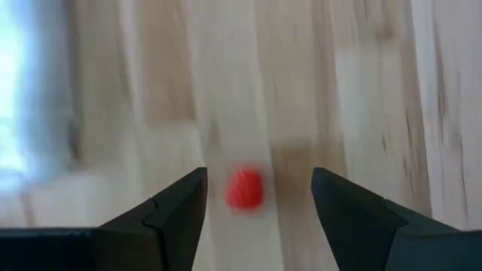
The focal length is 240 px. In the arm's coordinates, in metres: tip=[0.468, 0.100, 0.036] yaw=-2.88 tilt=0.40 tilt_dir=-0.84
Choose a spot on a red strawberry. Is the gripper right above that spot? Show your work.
Red strawberry: at (245, 193)
Where the gripper would land: (272, 168)
Offset right in the image: about -0.015 m
Offset up in the image: about -0.013 m
Image right, in the arm's axes = (cos(yaw), sin(yaw)) = (cos(-2.88), sin(-2.88)) = (-0.966, -0.259)
Image up, in the arm's axes = (-sin(yaw), cos(yaw)) = (0.259, -0.966)
Move = offset right * image right + offset up * image up = -0.015 * (-0.966, -0.259) + (-0.013) * (0.259, -0.966) = (0.011, 0.016) m
New position = tip + move = (0.468, 0.100) + (0.011, 0.016) = (0.479, 0.116) m
Length of the move = sqrt(0.011^2 + 0.016^2) = 0.019 m
Lined up (within 0.02 m)? 0.019 < 0.02, so yes
